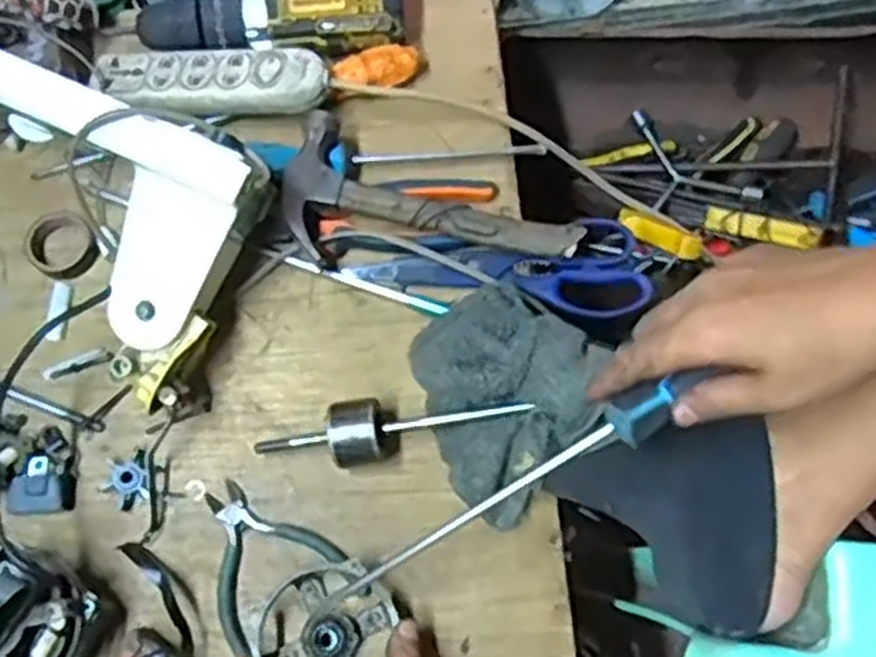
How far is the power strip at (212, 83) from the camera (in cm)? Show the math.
Endpoints: (99, 86), (331, 81)
Actual size ~ 16.3 cm
Size in pixels = sqrt((331 - 99)**2 + (86 - 81)**2) = 232 px
Focal length ~ 900 px
Distance from the camera = focal length * actual size / size in pixels = 900 * 16.3 / 232 = 63.2 cm
